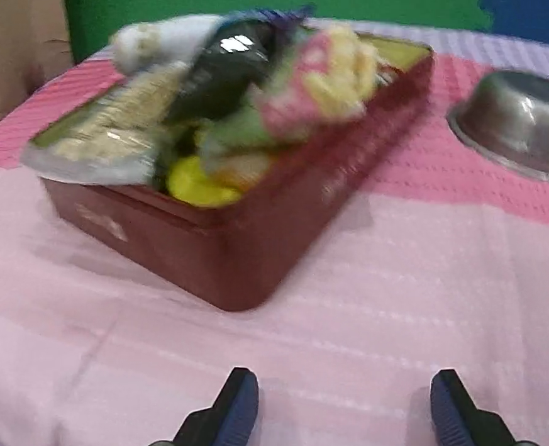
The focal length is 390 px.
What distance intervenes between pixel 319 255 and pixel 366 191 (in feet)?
0.169

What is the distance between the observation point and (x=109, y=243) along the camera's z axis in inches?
7.12

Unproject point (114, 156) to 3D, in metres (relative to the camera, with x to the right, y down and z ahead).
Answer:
(-0.061, -0.026, 0.138)

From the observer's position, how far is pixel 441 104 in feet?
0.917

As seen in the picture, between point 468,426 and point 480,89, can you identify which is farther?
point 480,89

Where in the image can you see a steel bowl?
[529, 134]

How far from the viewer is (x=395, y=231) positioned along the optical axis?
0.561 feet

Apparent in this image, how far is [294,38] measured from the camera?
0.209 m

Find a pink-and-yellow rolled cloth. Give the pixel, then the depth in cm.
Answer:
(325, 90), 13.9 cm

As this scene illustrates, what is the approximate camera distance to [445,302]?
0.137 metres

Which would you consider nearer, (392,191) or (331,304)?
(331,304)

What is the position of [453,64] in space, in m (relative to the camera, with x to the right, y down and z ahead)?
(0.183, -0.178, 0.362)

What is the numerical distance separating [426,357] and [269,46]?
14.7 centimetres

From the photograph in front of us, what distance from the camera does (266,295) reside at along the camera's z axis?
149 millimetres

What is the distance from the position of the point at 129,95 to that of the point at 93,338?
108 mm

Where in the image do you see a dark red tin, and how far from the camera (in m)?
(249,241), 0.130 m

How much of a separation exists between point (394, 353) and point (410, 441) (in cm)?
3.3

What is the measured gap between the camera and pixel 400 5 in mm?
489

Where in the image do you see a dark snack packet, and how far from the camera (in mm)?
[224,71], 140 mm

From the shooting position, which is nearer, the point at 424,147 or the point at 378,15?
the point at 424,147

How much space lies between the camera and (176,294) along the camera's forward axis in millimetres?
158

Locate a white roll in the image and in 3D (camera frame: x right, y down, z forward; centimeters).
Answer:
(161, 39), at (-6.8, -10.5, 19.9)
